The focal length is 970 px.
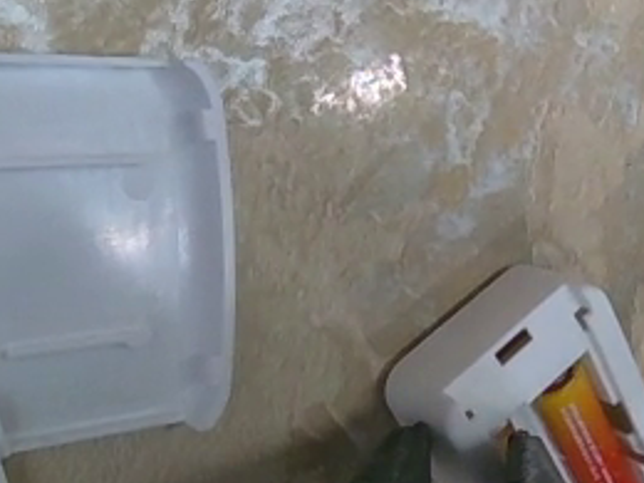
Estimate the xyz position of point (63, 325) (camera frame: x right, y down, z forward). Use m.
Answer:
(-0.032, 0.011, 0.130)

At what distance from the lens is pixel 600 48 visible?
0.164m

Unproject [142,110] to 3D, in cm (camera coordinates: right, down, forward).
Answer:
(-2.2, -1.6, 12.9)

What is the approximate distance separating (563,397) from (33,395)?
0.257 feet

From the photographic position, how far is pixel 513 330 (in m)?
0.147

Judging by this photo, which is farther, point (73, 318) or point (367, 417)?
point (367, 417)

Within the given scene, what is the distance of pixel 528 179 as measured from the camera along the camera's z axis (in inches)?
6.36

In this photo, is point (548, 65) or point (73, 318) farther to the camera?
point (548, 65)

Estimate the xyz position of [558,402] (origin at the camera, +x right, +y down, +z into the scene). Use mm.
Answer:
(38, 26, 153)

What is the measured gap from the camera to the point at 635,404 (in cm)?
15.8

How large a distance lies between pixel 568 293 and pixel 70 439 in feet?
0.247

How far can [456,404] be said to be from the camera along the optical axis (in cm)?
14.4

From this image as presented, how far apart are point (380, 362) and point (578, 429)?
3.5 cm

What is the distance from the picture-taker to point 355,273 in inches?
5.90

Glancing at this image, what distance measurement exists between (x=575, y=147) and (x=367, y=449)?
0.206 feet

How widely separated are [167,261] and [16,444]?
0.029 metres

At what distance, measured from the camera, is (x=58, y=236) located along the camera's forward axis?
0.419 feet

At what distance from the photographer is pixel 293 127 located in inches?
5.56

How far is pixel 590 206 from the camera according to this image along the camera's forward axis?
169 millimetres
